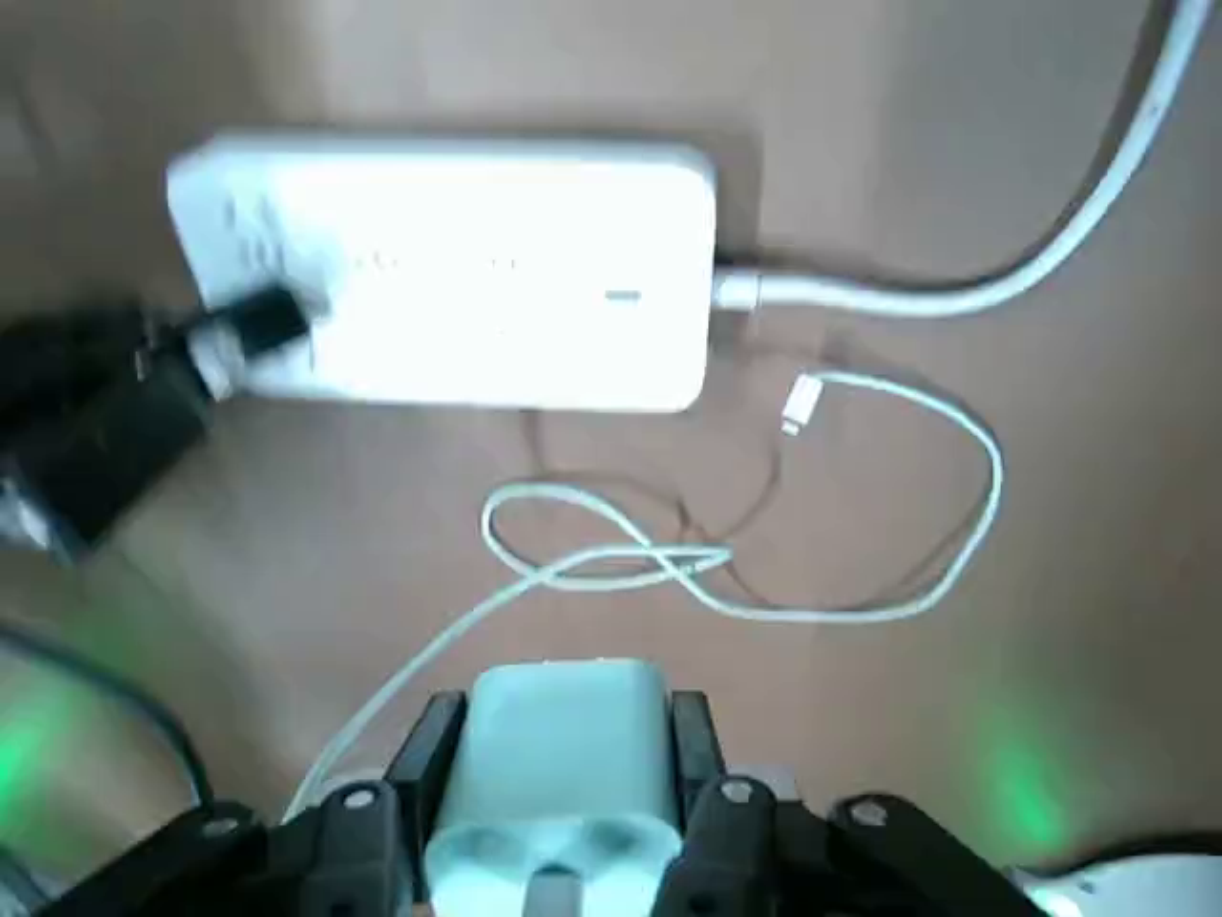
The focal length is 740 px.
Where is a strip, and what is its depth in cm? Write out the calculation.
Position in the image: (447, 270)
Endpoints: (189, 265), (710, 278)
Size in pixels = √((710 − 189)² + (278 − 265)²) = 521 px
Real size ≈ 18.3 cm
Distance = focal length × real size ÷ size in pixels = 740 × 18.3 ÷ 521 = 26.0 cm
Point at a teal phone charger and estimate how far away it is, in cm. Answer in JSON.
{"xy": [560, 755], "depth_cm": 12.6}
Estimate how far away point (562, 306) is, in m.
0.25
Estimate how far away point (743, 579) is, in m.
0.37
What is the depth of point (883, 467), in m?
0.32
